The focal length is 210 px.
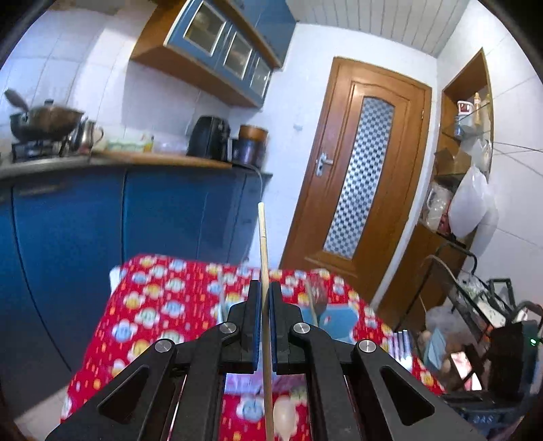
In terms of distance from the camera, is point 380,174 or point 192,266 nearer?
point 192,266

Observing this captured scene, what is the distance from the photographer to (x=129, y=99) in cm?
76.3

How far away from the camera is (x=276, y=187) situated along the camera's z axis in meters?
1.647

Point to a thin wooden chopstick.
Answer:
(263, 264)

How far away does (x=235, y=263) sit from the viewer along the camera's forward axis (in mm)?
1634

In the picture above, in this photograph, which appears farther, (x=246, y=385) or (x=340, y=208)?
(x=340, y=208)

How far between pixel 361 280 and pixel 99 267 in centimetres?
170.3

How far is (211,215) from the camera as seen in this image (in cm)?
108.2

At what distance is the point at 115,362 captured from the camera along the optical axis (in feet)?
0.595

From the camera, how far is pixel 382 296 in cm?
142.0

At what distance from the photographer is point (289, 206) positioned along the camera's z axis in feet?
5.388

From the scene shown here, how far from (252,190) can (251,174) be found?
0.137m

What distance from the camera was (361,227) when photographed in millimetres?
1484

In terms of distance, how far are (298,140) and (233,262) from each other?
1.065 meters

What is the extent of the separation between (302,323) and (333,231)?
1564 mm

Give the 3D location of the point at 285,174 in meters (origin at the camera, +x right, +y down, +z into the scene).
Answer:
(0.142, -0.454, 1.601)

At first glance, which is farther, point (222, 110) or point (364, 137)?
point (222, 110)

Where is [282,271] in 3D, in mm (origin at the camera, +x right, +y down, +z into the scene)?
(40, 104, 550)
